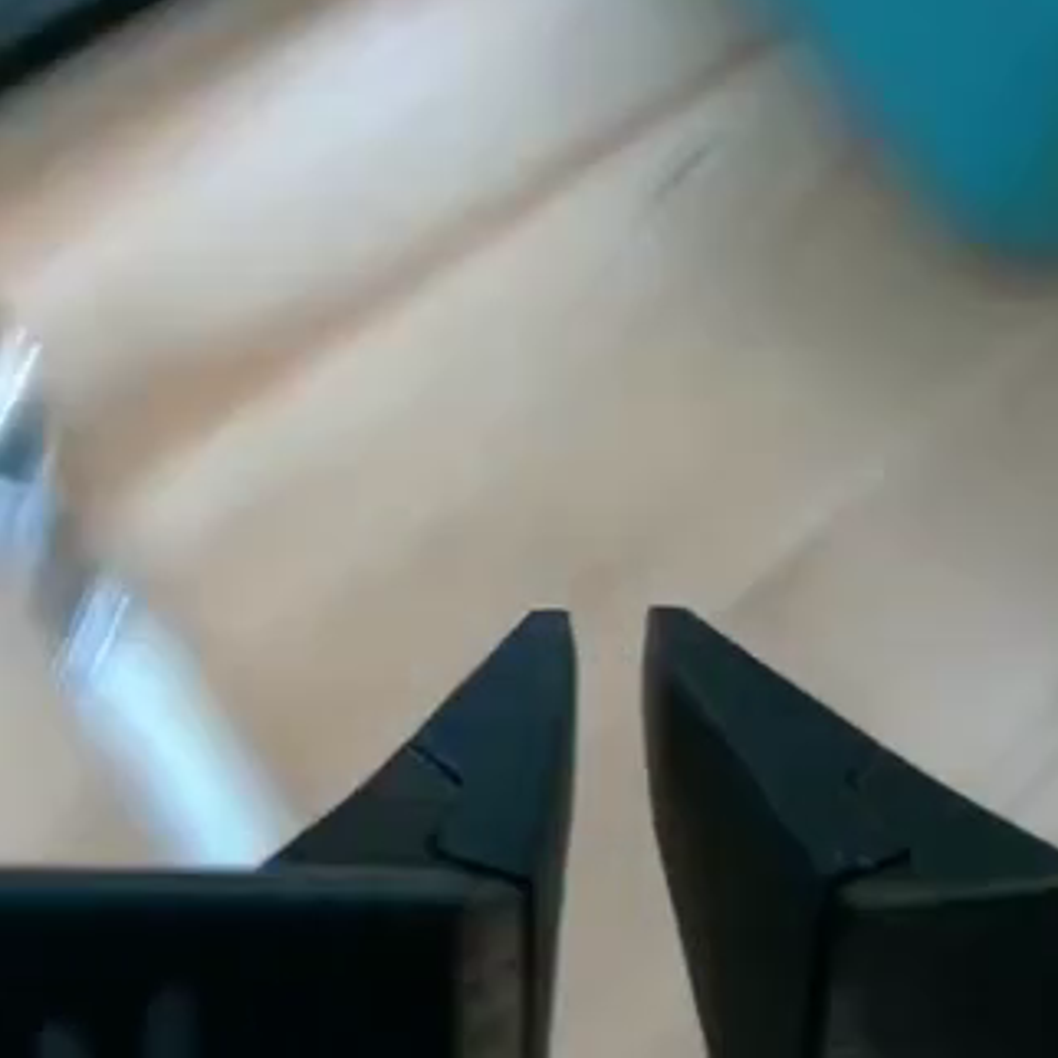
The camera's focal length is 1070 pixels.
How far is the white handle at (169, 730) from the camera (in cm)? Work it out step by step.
Real size ≈ 2.0 cm
Endpoints: (113, 764), (215, 703)
Apparent size = √((215 − 113)² + (764 − 703)²) = 119 px
Depth = focal length × real size ÷ apparent size = 1070 × 2.0 ÷ 119 = 18.0 cm
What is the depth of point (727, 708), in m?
0.081
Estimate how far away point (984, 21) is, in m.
0.157
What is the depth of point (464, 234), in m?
0.228
